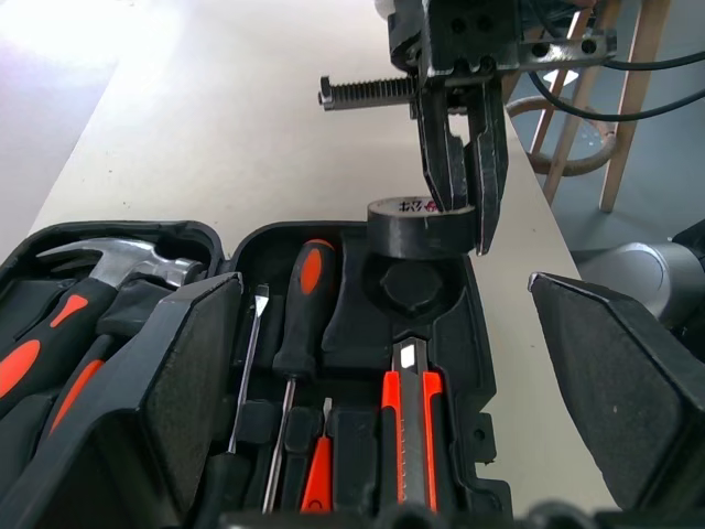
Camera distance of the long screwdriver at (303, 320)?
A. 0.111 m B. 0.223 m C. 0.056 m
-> B
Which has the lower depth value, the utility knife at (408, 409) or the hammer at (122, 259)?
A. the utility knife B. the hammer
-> A
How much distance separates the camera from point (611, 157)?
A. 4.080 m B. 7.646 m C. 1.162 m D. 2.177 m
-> C
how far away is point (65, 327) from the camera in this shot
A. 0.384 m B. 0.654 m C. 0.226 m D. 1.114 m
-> C
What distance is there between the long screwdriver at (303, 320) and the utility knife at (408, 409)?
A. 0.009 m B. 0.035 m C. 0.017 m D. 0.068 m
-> D
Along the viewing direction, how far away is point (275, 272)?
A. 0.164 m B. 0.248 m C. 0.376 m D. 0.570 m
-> B
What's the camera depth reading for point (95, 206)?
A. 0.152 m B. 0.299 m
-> B
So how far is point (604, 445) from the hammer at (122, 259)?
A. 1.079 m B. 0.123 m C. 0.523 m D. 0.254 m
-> D
